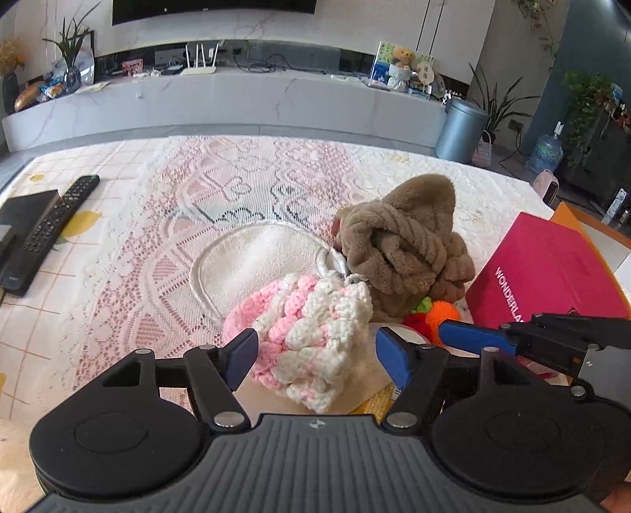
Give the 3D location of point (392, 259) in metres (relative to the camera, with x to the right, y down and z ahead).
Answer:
(0.056, -0.003, 0.214)

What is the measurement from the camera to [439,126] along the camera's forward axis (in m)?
1.573

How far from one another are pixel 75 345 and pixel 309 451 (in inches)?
9.60

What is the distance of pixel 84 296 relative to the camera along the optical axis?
0.700 feet

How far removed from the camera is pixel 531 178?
1823mm

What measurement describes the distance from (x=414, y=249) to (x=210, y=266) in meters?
0.179

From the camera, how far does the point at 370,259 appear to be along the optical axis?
214 millimetres

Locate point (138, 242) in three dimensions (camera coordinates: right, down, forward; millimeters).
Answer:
(-189, -22, 270)

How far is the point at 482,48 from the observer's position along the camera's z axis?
1351 mm

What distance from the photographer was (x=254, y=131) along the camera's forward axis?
1.441 m

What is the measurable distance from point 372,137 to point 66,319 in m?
1.722

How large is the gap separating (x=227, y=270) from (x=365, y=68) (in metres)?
1.791

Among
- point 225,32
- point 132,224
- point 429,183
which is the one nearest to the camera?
point 429,183

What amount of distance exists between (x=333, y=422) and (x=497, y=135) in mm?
2567

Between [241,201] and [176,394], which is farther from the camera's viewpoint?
[241,201]

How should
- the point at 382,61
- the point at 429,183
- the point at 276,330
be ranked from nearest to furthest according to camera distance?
the point at 276,330 < the point at 429,183 < the point at 382,61

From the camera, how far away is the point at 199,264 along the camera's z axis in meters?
0.257

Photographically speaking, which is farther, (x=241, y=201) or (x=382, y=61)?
(x=382, y=61)

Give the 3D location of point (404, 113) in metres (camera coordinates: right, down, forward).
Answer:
(0.515, -0.879, 1.513)

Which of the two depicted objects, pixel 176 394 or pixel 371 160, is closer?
pixel 176 394

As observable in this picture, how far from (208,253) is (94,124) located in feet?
5.850

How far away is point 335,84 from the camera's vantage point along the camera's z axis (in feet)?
4.484

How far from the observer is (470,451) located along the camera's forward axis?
47mm
